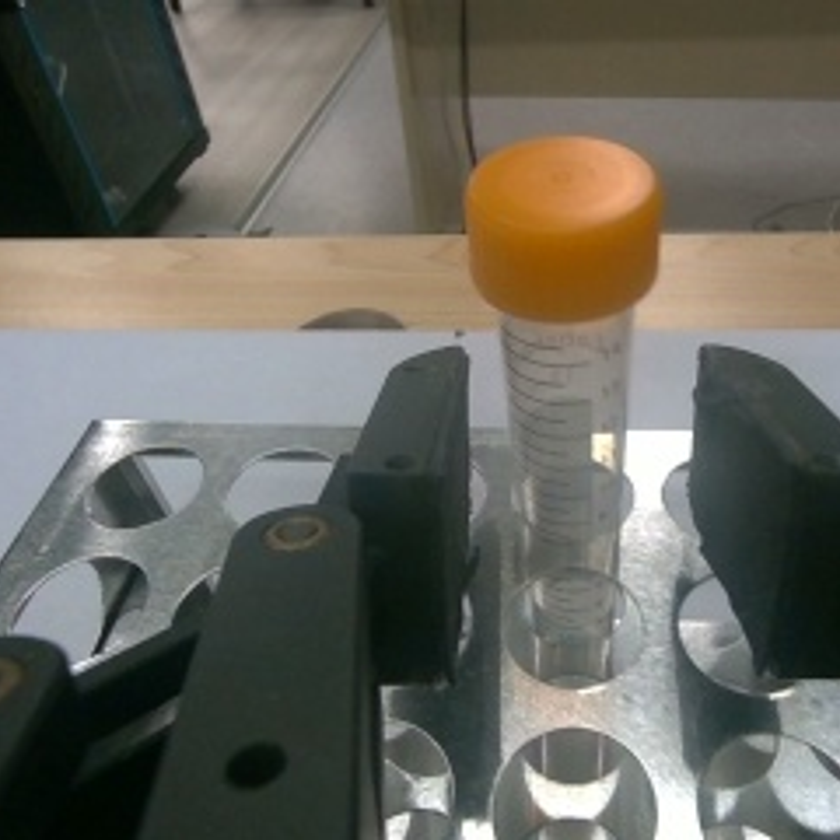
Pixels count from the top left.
The range from the camera to the orange cap is 7.9 cm.
The estimated width of the orange cap is 2.0 cm.
